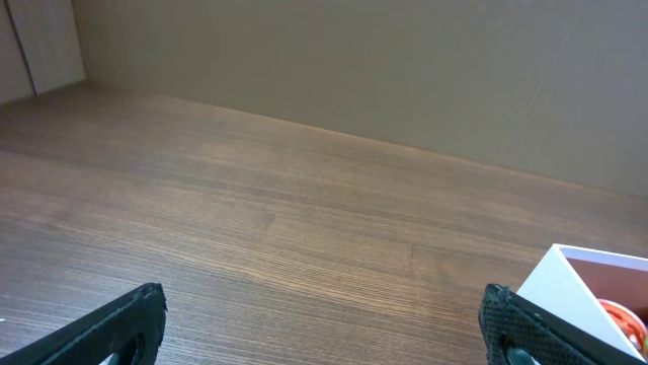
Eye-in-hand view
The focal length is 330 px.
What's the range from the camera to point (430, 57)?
About 54.1 cm

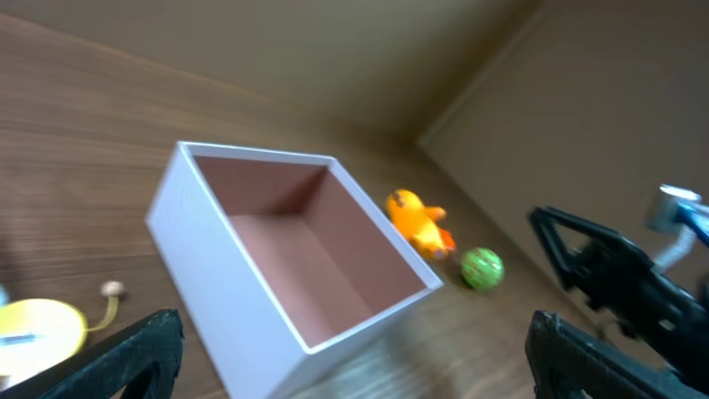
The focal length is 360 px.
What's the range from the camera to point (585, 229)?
About 31.8 cm

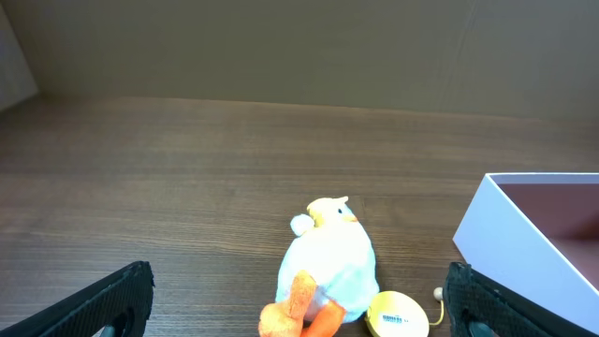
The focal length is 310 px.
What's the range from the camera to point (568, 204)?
About 31.1 cm

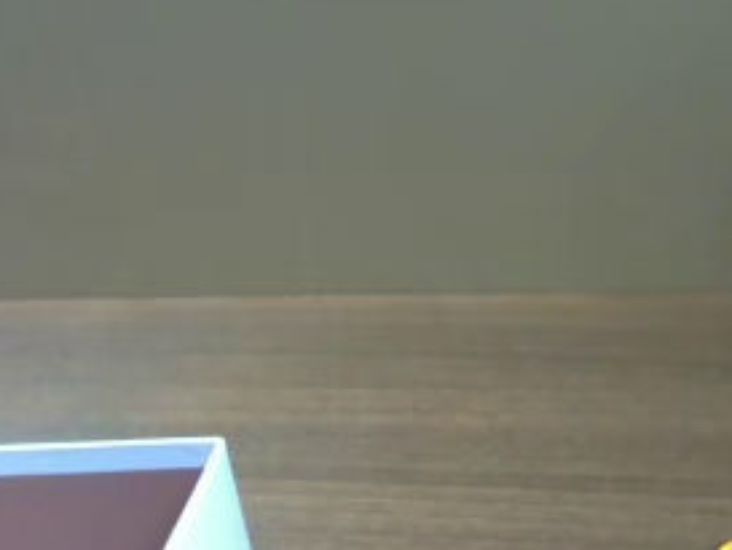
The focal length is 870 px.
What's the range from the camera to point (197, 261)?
About 69.5 cm

